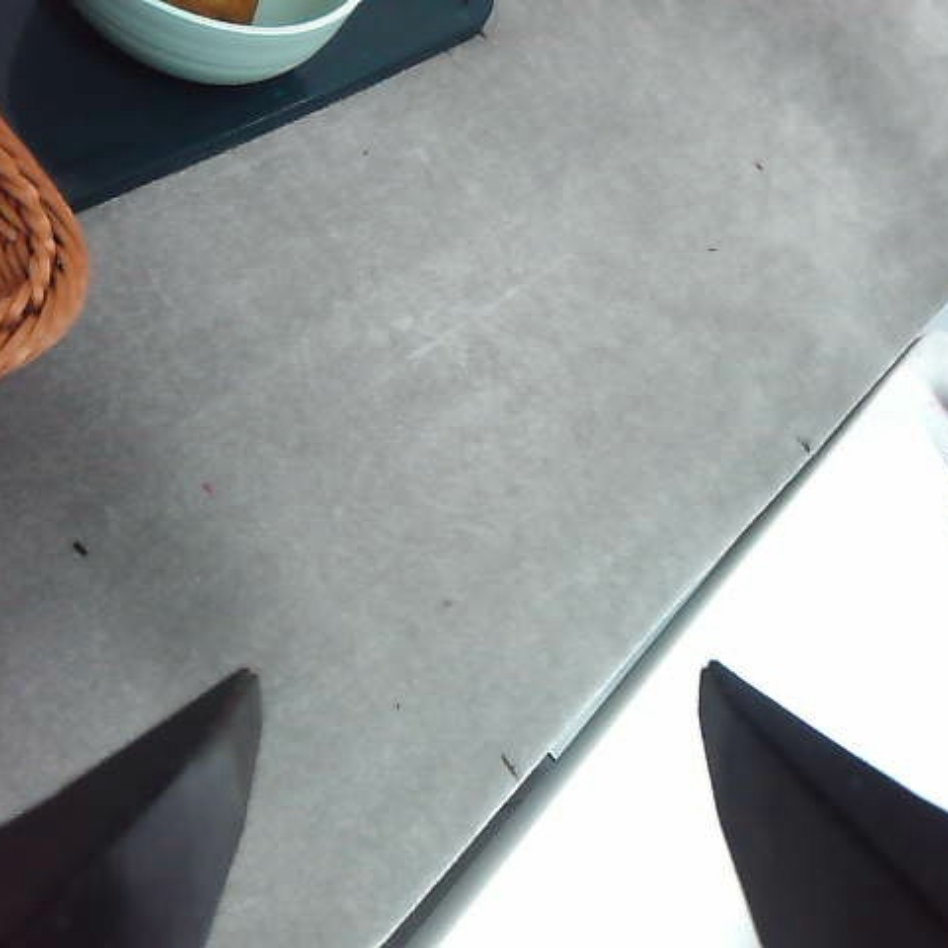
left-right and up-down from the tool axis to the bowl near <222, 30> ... Left 8.9 cm, then up 10.5 cm
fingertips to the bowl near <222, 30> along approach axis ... 23.4 cm
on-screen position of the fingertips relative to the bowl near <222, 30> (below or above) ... Below
